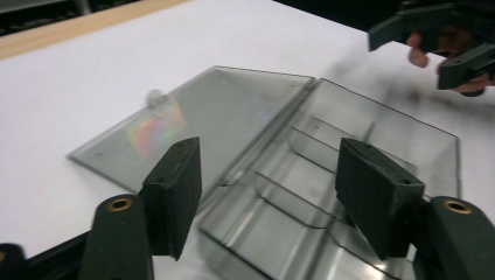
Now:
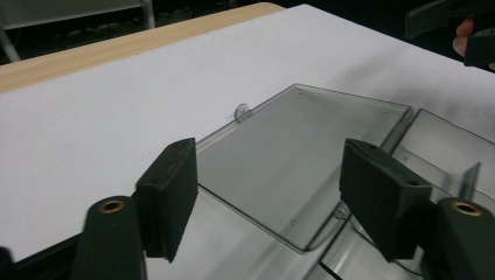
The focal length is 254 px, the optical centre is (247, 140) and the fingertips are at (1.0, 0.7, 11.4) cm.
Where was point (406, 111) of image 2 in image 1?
[308, 81]
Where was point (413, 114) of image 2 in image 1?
[313, 84]
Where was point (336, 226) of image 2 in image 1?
[219, 193]
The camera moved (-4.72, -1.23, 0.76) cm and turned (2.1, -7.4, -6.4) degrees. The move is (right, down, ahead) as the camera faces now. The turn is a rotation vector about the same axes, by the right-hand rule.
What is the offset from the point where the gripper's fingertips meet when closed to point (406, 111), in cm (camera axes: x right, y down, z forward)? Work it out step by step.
In image 1: (308, 81)
Lens distortion: small
Without the rotation = (308, 81) rotated by (-2.1, 7.4, 6.4) degrees = (349, 98)
Parallax in x = 349 − 406 = -57 px
Pixels from centre = 349 − 247 = 102 px
Depth = (focal length × move right − pixels from centre × move ahead) / parallax = (254 × (-4.72) − 102 × 0.76) / (-57) = (-1198.88 − 77.52) / (-57) = -1276.4 / (-57) = 22.4 cm
Right of the camera = (x − centre x) × depth / focal length = (406 − 247) × 22.4 / 254 = 14.0 cm
Down from the camera = (y − centre y) × depth / focal length = (111 − 140) × 22.4 / 254 = -2.6 cm
Offset = (right, down, depth) − fingertips = (14.0, -2.6, 22.4) − (1.0, 0.7, 11.4) = (13.0, -3.3, 11.0) cm
Between the fingers? no
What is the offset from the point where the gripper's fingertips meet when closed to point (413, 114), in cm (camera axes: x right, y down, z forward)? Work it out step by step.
In image 1: (313, 84)
Lens distortion: small
Without the rotation = (313, 84) rotated by (-2.1, 7.4, 6.4) degrees = (354, 101)
Parallax in x = 354 − 413 = -59 px
Pixels from centre = 354 − 247 = 107 px
Depth = (focal length × move right − pixels from centre × move ahead) / parallax = (254 × (-4.72) − 107 × 0.76) / (-59) = (-1198.88 − 81.32) / (-59) = -1280.2 / (-59) = 21.7 cm
Right of the camera = (x − centre x) × depth / focal length = (413 − 247) × 21.7 / 254 = 14.2 cm
Down from the camera = (y − centre y) × depth / focal length = (114 − 140) × 21.7 / 254 = -2.2 cm
Offset = (right, down, depth) − fingertips = (14.2, -2.2, 21.7) − (1.0, 0.7, 11.4) = (13.2, -2.9, 10.3) cm
Between the fingers? no
